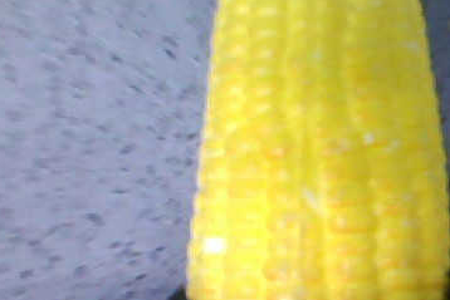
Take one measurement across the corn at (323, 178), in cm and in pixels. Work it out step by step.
Physical size ≈ 4.1 cm
Edge pixels: (199, 183), (445, 175)
Apparent size = √((445 − 199)² + (183 − 175)²) = 246 px
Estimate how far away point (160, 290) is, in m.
0.156
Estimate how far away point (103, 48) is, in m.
0.161
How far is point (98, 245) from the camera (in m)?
0.156
